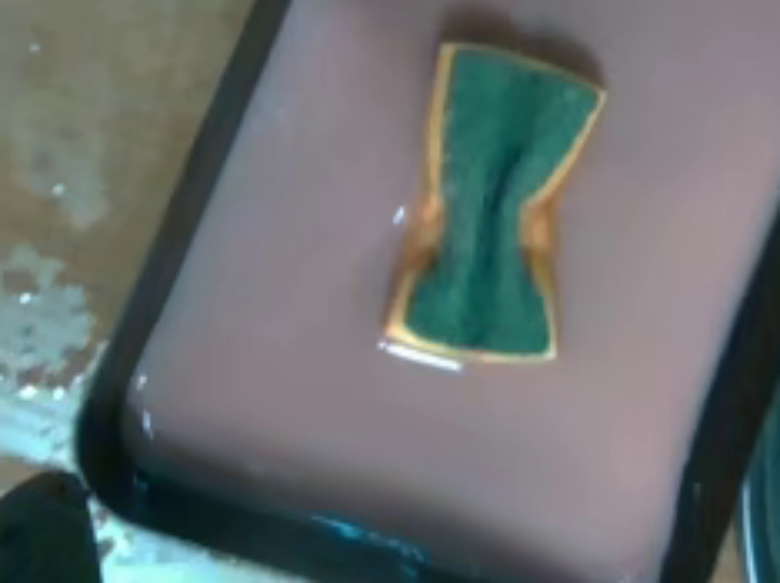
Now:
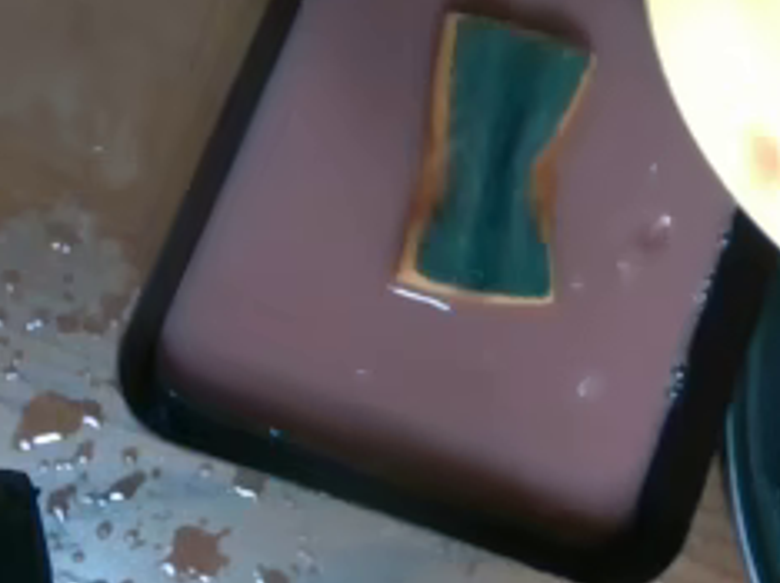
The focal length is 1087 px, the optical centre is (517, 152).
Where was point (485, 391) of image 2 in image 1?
[481, 449]
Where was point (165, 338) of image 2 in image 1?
[132, 392]
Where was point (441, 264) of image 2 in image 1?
[432, 320]
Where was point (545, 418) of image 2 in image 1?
[545, 477]
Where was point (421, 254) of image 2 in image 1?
[411, 309]
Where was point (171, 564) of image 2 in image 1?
out of view
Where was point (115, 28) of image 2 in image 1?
[76, 55]
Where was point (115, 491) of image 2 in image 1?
hidden
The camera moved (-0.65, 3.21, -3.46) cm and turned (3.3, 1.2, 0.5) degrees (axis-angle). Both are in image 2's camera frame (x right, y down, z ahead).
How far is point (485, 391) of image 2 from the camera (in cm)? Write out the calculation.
Same point in image 1: (481, 449)
Lens distortion: small
Without the rotation = (481, 449) rotated by (-3.3, -1.2, -0.5) degrees = (460, 518)
Shift in y = 518 − 391 = 127 px
Pixels from centre = 518 − 152 = 366 px
Depth = (focal length × move down − pixels from centre × move ahead) / shift = (1087 × 3.21 − 366 × (-3.46)) / 127 = (3489.27 − (-1266.36)) / 127 = 4755.63 / 127 = 37.4 cm
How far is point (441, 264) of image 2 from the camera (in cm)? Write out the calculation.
Same point in image 1: (432, 320)
Lens distortion: small
Without the rotation = (432, 320) rotated by (-3.3, -1.2, -0.5) degrees = (410, 386)
Shift in y = 386 − 264 = 122 px
Pixels from centre = 386 − 152 = 234 px
Depth = (focal length × move down − pixels from centre × move ahead) / shift = (1087 × 3.21 − 234 × (-3.46)) / 122 = (3489.27 − (-809.64)) / 122 = 4298.91 / 122 = 35.2 cm
